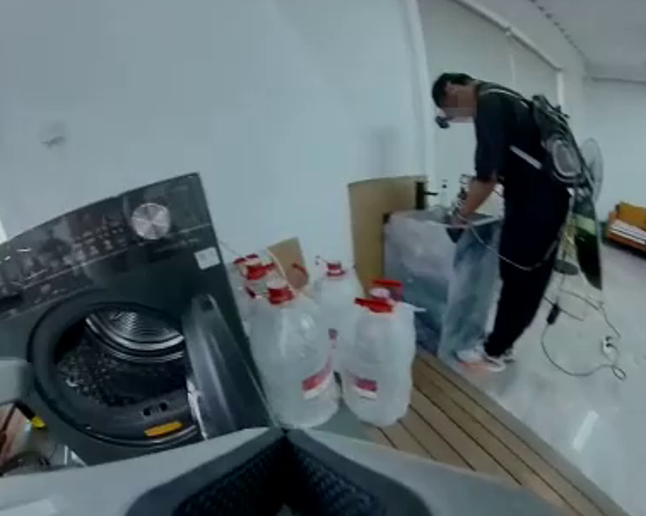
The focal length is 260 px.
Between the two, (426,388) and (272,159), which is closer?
(426,388)

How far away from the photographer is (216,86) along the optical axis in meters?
0.997

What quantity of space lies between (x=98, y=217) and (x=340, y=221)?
49.03 inches

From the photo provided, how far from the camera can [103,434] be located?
0.419m

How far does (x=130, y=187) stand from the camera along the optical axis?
0.921 m

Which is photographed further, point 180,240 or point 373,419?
point 373,419

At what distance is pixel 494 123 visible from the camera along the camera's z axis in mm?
922

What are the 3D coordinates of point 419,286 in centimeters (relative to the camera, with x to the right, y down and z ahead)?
(54.4, 14.7, 142.2)

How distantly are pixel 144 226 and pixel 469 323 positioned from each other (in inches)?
65.20

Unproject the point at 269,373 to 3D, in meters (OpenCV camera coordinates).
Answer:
(-0.151, 0.329, 0.676)

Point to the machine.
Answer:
(115, 332)

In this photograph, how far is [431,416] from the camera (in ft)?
2.928

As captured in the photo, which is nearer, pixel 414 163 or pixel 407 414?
pixel 407 414

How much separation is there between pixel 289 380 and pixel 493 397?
1.125m

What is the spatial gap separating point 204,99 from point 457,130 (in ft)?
5.497

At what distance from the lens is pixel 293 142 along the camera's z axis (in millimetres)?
1240

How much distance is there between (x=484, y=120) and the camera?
0.948 metres

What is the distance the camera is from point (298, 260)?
1377 mm
